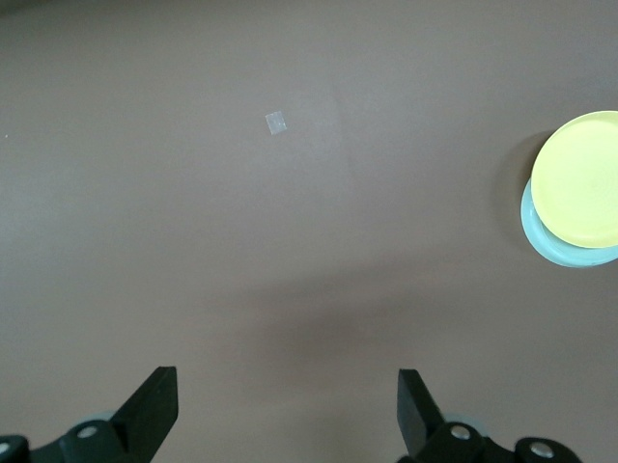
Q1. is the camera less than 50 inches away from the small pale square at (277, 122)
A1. Yep.

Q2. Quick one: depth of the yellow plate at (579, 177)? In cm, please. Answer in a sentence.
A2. The yellow plate at (579, 177) has a depth from the camera of 52.2 centimeters.

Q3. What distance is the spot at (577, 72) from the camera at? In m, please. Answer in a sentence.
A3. From where the picture was taken, the spot at (577, 72) is about 0.521 meters away.

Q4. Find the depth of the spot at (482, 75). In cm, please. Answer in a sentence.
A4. Looking through the camera, the spot at (482, 75) is about 52.7 centimeters away.

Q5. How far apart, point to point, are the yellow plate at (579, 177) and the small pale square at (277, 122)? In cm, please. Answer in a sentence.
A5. The 3D distance between the yellow plate at (579, 177) and the small pale square at (277, 122) comes to 43.7 centimeters.

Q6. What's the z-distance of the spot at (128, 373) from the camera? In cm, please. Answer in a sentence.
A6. Looking through the camera, the spot at (128, 373) is about 62.8 centimeters away.

